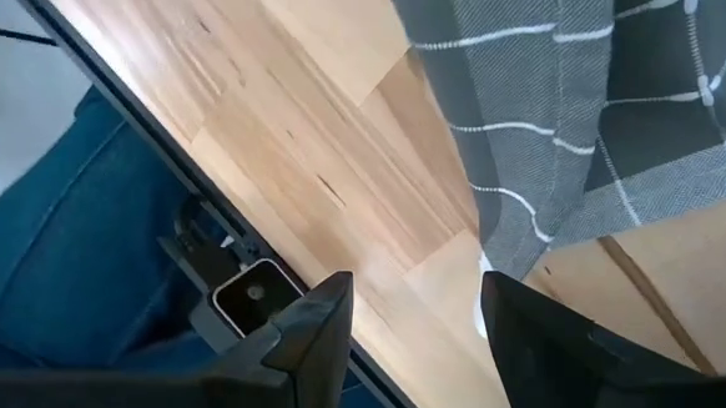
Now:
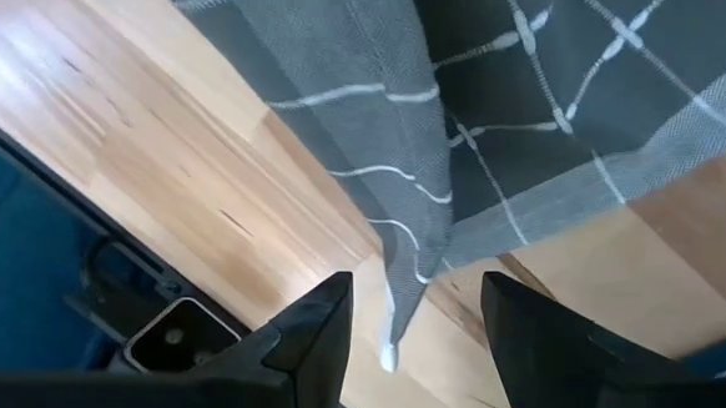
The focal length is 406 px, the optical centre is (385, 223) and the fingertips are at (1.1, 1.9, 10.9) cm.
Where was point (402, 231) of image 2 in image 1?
[511, 200]
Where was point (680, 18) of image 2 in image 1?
out of view
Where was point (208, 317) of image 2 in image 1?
[285, 279]
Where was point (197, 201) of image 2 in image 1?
[295, 164]
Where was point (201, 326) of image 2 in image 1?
[278, 287]
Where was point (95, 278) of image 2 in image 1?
[186, 229]
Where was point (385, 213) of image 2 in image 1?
[497, 180]
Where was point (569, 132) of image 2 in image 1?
[709, 105]
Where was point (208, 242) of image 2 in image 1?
[298, 207]
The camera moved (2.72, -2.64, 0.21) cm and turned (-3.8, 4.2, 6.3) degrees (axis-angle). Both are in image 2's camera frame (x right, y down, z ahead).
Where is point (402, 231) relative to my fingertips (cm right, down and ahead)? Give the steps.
Match in image 1: (511, 200)
Lens distortion: small
Corrected for the turn = (511, 200) rotated by (3.8, -4.2, -6.3) degrees = (475, 162)
Disparity in x = 475 - 402 = 73 px
Pixels from centre = 475 - 385 = 90 px
Depth = (focal length * move right - pixels from centre * move ahead) / disparity = (406 * 2.72 - 90 * 0.21) / 73 = (1104.32 - 18.9) / 73 = 1085.42 / 73 = 14.9 cm
Right of the camera = (x - centre x) * depth / focal length = (402 - 385) * 14.9 / 406 = 0.6 cm
Down from the camera = (y - centre y) * depth / focal length = (231 - 223) * 14.9 / 406 = 0.3 cm
Offset = (right, down, depth) - fingertips = (0.6, 0.3, 14.9) - (1.1, 1.9, 10.9) = (-0.5, -1.6, 4.0) cm
Would the fingertips close on that exact spot? no
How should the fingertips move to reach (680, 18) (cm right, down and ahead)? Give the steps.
Match in image 1: out of view, so can't triangulate
Depth: about 10.1 cm
Right of the camera: about 7.5 cm
Down from the camera: about -5.2 cm
Offset = (right, down, depth) - fingertips = (7.5, -5.2, 10.1) - (1.1, 1.9, 10.9) = (6.4, -7.1, -0.8) cm
Would the fingertips close on that exact spot? no
